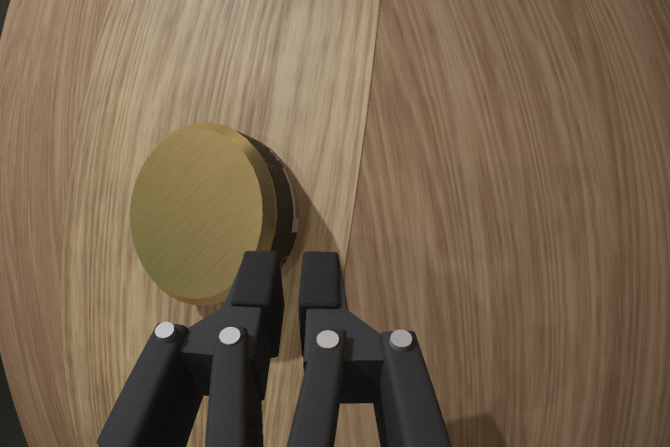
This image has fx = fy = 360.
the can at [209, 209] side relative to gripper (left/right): left
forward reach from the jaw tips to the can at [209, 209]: 2.0 in
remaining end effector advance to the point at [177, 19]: 6.7 in
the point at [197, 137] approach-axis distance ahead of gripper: 2.8 in
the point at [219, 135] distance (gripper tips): 3.2 in
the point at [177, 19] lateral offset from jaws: left 3.6 in
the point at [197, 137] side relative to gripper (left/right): left
